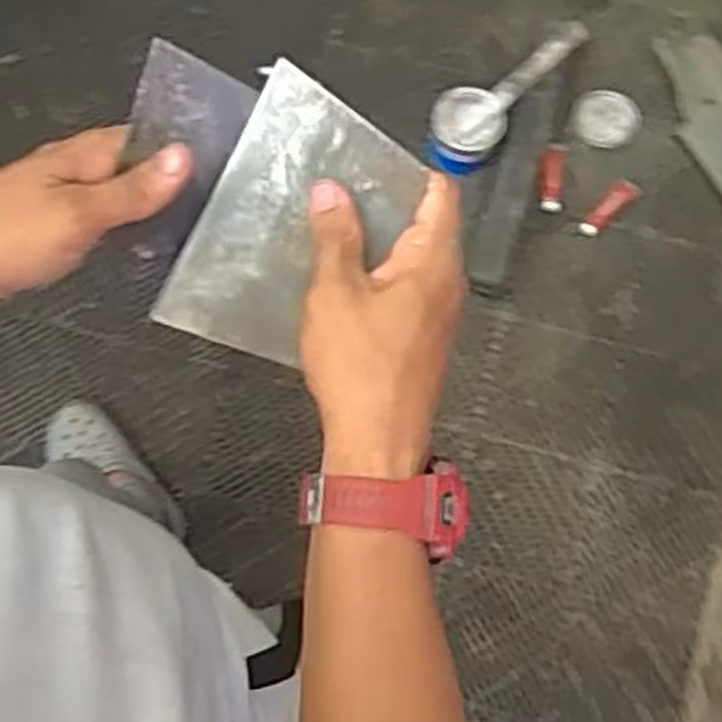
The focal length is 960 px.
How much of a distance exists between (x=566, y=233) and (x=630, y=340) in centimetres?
21.1

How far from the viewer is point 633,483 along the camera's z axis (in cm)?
154.8

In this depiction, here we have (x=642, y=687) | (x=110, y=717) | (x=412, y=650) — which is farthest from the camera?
(x=642, y=687)

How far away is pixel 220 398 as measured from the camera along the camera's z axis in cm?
157.8

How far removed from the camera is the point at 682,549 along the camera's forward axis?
152.5cm

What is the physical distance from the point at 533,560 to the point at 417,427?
45.30 inches

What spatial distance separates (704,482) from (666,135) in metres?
0.59

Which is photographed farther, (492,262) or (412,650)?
(492,262)

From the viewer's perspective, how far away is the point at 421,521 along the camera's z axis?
1.405ft

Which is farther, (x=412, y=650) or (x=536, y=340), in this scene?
(x=536, y=340)

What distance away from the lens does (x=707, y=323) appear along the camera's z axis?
1.58 meters

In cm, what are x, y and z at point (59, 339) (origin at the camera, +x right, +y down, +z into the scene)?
(-50.3, -3.7, 160.1)

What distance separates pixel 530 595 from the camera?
1.51 metres

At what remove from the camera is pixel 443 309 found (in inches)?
17.27

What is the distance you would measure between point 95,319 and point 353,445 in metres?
1.26

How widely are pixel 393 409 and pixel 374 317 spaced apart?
0.139 feet

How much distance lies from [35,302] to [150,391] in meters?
0.24

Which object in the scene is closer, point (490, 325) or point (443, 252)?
point (443, 252)

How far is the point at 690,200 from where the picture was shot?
1.61m

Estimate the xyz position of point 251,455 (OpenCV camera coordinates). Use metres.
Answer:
(-0.176, 0.152, 1.549)

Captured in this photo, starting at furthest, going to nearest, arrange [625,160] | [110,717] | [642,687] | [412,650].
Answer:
[625,160], [642,687], [412,650], [110,717]

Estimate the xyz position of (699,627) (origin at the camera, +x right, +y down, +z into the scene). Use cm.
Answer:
(52.5, 41.3, 150.7)

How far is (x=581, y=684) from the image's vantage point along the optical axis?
58.09 inches
